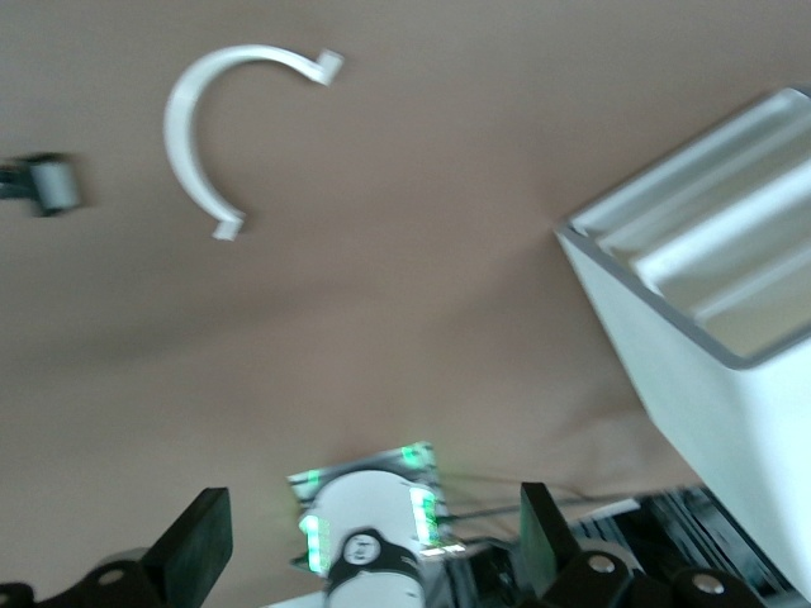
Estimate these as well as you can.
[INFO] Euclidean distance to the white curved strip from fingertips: 396 millimeters
